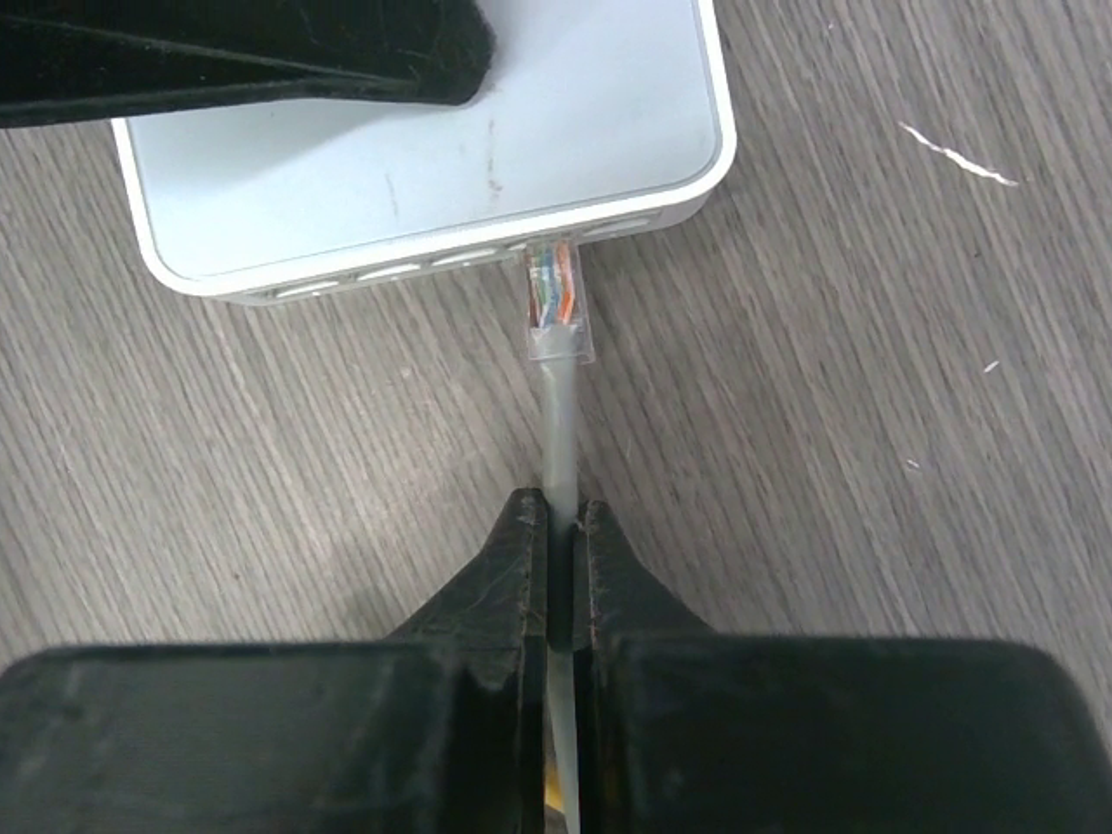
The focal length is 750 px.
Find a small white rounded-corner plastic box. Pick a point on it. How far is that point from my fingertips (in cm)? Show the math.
Where the fingertips would meet: at (564, 517), depth: about 14.9 cm
Small white rounded-corner plastic box: at (310, 198), depth: about 12.0 cm
Forward = object depth - fingertip depth = 12.0 - 14.9 = -2.9 cm
Right of the fingertips: about -4.0 cm
Down from the fingertips: about -5.4 cm
Total distance = sqrt(forward^2 + right^2 + down^2) = sqrt((-2.9)^2 + (-4.0)^2 + (-5.4)^2) = 7.3 cm
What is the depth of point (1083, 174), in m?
0.147
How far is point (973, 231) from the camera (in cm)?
14.8
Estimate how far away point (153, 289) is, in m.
0.149
